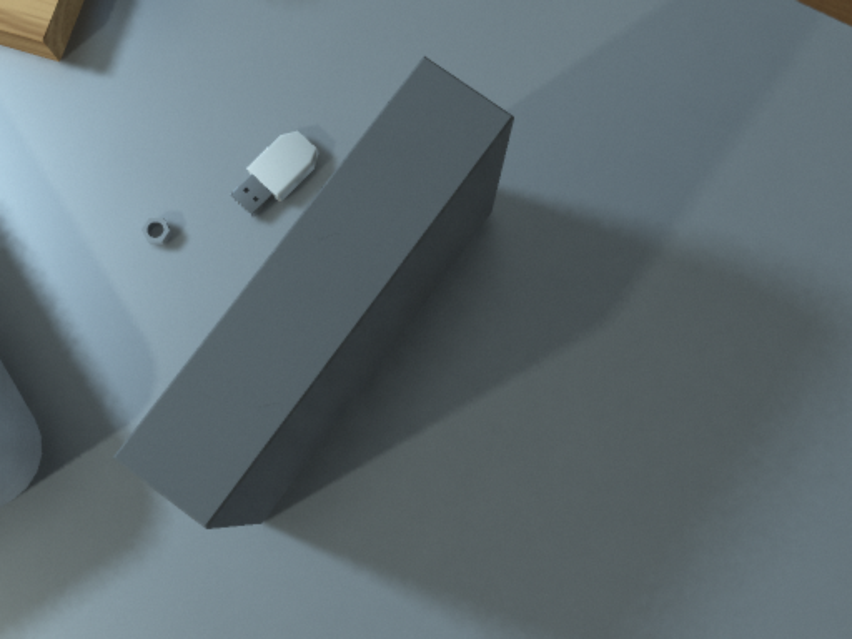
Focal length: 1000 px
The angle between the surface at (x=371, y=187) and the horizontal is 0 degrees.
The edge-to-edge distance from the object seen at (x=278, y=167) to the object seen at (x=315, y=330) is 34 millimetres.
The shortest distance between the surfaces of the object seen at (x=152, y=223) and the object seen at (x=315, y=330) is 63 millimetres.
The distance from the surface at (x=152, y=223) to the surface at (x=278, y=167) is 54 millimetres.
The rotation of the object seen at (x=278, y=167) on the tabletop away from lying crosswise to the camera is 46 degrees.
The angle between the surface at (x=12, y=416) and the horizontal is 90 degrees.
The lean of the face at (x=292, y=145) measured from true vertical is 84 degrees.
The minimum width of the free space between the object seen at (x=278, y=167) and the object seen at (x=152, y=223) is 27 millimetres.
